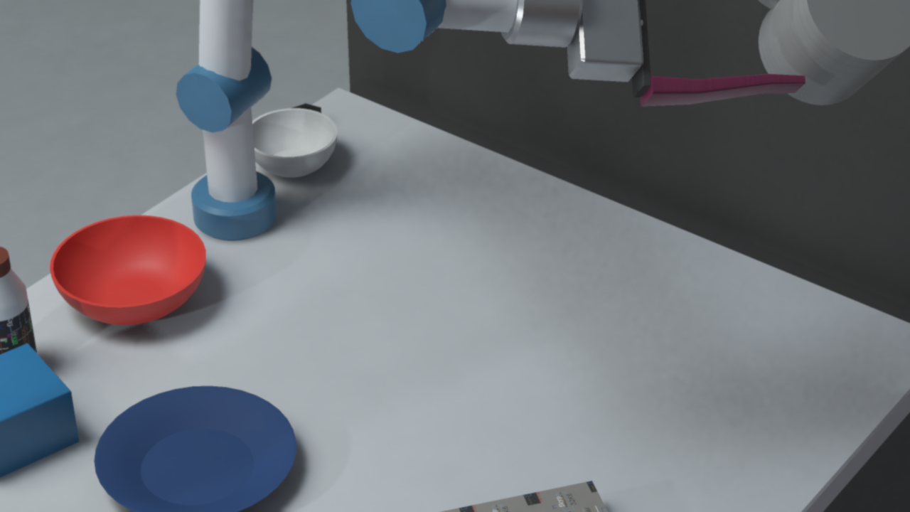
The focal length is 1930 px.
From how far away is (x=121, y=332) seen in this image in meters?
1.691

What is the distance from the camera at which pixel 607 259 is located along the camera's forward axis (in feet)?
5.827

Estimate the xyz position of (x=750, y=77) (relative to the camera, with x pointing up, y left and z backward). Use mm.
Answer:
(128, -211, -1378)

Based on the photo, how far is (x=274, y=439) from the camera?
1.557m

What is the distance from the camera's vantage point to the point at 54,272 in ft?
5.550

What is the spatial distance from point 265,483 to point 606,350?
336 mm

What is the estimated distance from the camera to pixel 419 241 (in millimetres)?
1800

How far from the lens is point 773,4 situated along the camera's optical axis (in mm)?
1441

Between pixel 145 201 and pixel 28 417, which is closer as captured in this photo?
pixel 28 417

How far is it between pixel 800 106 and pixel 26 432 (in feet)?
2.364

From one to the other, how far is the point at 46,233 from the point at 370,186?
1.436 metres

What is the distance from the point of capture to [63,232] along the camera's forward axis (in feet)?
10.442

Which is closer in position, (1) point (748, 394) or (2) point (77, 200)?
(1) point (748, 394)

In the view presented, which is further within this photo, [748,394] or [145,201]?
[145,201]

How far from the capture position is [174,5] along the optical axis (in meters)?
3.803

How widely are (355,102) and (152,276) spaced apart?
351 mm

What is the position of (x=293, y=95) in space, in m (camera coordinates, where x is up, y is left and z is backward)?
(0.294, 0.296, -3.529)

